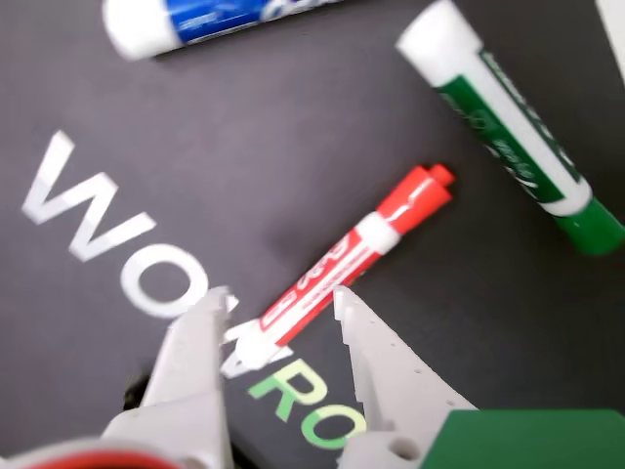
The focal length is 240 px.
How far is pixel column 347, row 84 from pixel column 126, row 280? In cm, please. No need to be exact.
It comes to 15 centimeters.
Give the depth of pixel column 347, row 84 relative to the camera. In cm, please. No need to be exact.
Estimated at 10 centimeters.
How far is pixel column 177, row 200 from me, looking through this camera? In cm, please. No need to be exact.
I'd say 12 centimeters.
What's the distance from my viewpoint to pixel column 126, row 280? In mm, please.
Roughly 133 millimeters from the viewpoint.
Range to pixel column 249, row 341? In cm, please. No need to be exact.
Depth: 14 centimeters.
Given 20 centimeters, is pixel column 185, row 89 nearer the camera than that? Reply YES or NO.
YES
